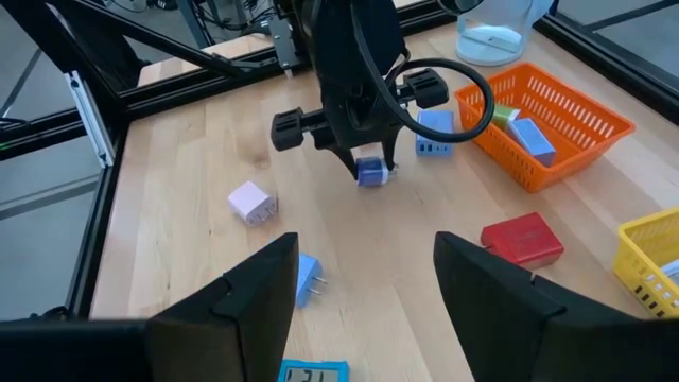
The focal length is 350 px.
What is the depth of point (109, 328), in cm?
3.5
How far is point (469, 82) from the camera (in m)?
0.519
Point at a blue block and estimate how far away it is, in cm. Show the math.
Position in the image: (524, 132)
Edges: (514, 121), (553, 160)
Apparent size = √((553 − 514)² + (160 − 121)²) = 55 px
Actual size ≈ 5.9 cm
Depth = focal length × actual size / apparent size = 350 × 5.9 / 55 = 37.5 cm
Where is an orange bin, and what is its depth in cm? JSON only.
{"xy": [580, 126], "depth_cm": 39.4}
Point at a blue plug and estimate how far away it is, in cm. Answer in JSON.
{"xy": [310, 272], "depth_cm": 34.0}
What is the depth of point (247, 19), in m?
2.384
